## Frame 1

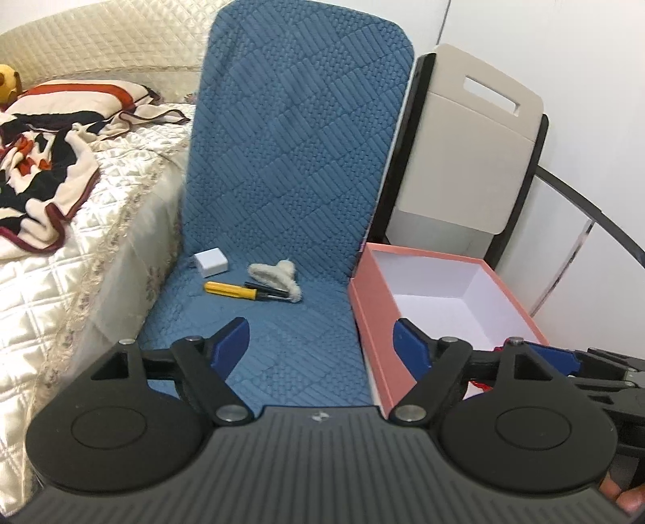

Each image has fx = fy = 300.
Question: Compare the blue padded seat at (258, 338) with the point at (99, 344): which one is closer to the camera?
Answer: point at (99, 344)

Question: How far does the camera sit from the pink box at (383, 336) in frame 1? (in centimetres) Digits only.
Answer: 45

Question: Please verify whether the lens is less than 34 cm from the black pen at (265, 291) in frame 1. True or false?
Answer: false

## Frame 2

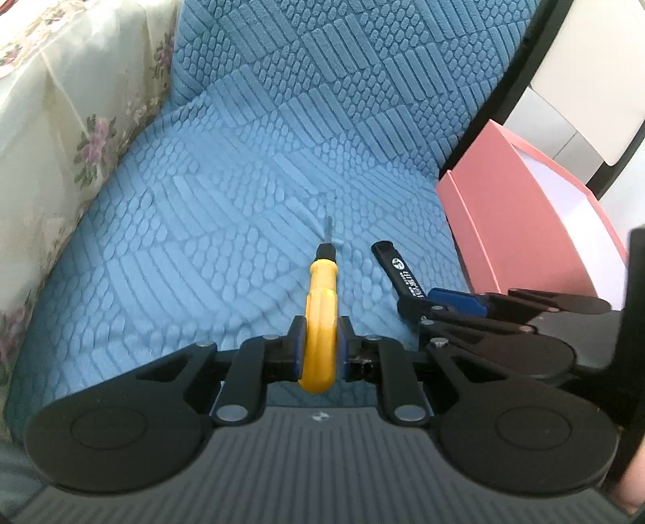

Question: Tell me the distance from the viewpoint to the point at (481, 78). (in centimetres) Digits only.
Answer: 27

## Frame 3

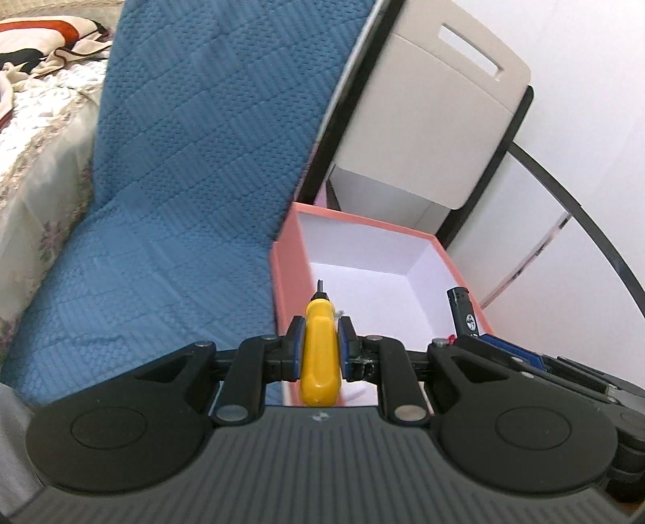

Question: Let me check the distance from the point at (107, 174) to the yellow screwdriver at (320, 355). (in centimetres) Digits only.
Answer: 51

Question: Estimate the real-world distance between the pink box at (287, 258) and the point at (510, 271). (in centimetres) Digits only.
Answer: 45

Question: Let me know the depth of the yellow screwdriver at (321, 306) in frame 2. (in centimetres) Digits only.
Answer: 15

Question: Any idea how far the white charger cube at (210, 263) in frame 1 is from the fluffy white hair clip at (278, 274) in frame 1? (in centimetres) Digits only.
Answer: 14

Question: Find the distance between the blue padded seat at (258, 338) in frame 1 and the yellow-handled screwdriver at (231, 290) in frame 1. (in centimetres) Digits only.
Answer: 11

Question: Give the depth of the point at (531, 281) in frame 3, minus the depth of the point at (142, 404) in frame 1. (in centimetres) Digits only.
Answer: 43

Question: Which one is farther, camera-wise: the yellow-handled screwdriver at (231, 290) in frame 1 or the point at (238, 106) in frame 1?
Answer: yellow-handled screwdriver at (231, 290) in frame 1

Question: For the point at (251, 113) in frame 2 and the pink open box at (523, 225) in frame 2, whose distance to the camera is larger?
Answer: point at (251, 113) in frame 2

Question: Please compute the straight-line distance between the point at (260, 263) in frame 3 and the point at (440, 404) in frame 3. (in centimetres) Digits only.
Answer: 48

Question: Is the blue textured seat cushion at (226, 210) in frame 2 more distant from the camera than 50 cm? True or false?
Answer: false

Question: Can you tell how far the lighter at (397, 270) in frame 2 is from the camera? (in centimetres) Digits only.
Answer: 25

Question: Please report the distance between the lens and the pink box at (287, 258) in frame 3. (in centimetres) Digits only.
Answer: 46

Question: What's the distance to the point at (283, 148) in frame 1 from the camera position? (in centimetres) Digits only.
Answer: 51

